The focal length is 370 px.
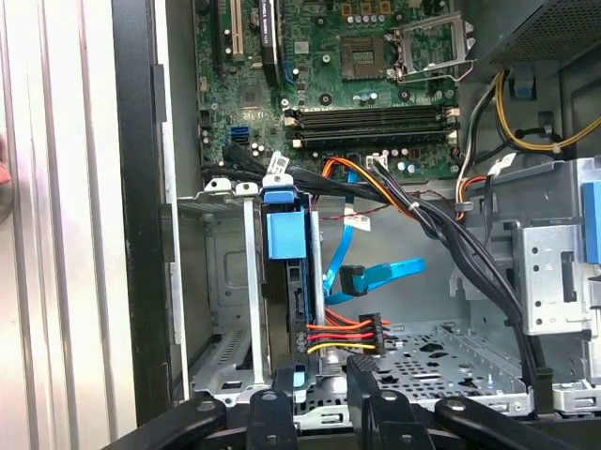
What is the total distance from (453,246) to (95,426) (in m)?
0.382

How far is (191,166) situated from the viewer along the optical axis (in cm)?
31.5

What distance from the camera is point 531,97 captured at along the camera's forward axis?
363mm

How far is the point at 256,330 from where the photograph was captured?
21.5cm

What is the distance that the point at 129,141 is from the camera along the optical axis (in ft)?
0.640

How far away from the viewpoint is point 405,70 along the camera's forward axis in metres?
0.347

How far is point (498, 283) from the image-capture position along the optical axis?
251 mm

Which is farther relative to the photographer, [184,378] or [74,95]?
[74,95]

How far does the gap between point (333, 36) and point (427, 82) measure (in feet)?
0.327

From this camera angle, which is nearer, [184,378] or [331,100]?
[184,378]

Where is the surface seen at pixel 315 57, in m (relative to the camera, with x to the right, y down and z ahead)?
(0.016, -0.164, 0.353)

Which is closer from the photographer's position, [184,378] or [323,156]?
[184,378]

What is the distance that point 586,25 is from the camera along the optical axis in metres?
0.268

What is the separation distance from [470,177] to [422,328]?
0.497 ft

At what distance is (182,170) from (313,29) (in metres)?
0.190

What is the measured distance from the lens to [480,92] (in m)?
0.361

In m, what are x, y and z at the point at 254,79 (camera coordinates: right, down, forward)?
(-0.041, -0.143, 0.353)

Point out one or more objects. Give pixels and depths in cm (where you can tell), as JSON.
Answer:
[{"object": "disk", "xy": [285, 234], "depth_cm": 21.1}, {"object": "blue data cable", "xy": [380, 276]}]
